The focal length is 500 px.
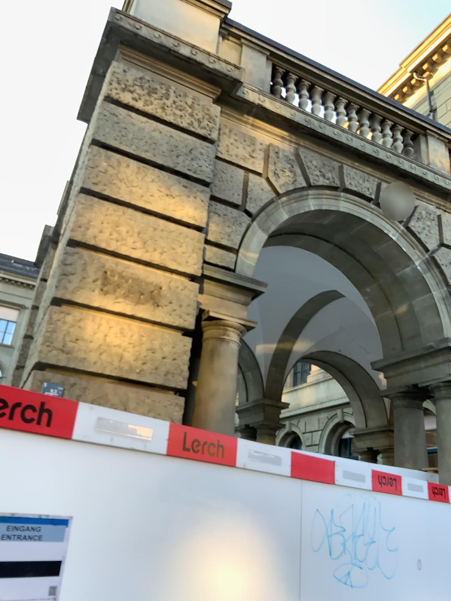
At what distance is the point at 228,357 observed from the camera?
4.62m

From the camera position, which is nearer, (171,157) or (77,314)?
(77,314)

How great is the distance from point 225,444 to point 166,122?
336cm

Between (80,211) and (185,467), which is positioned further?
(80,211)

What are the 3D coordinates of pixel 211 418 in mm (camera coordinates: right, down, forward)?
(-113, 1061, 4320)

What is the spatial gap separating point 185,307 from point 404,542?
8.25 ft

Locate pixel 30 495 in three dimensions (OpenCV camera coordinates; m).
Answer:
(-0.70, 0.73, 1.83)

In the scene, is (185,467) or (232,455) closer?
(185,467)

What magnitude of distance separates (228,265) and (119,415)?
2877 millimetres

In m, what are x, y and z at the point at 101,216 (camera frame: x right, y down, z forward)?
(-1.04, -0.66, 4.23)

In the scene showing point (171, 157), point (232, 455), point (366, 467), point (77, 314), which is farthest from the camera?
point (171, 157)

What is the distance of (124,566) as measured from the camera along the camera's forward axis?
206 centimetres

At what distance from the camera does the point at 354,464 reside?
136 inches

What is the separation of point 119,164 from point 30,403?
304 cm

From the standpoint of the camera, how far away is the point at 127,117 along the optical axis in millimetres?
4664

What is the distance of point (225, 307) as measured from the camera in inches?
187

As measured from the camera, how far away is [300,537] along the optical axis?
295cm

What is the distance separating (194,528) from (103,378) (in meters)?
1.64

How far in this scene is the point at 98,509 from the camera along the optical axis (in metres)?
2.03

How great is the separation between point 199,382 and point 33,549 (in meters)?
2.62

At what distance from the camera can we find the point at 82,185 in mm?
4289

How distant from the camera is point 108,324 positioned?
13.0ft

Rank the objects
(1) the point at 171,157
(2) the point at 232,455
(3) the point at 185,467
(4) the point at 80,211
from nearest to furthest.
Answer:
(3) the point at 185,467 < (2) the point at 232,455 < (4) the point at 80,211 < (1) the point at 171,157
